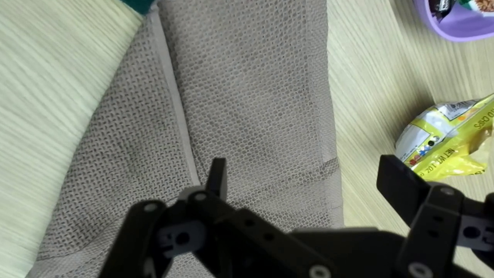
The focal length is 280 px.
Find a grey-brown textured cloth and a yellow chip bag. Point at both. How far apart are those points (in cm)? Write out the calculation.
Grey-brown textured cloth: pixel (234, 104), depth ≈ 26.9 cm
Yellow chip bag: pixel (443, 143), depth ≈ 28.5 cm
Gap across the image ≈ 21.4 cm
Depth gap = 28.5 - 26.9 = 1.6 cm
Distance = √(gap across the image² + depth gap²) = √(21.4² + 1.6²) = 21.5 cm
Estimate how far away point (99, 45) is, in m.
0.22
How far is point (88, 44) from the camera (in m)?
0.22
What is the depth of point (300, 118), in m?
0.29
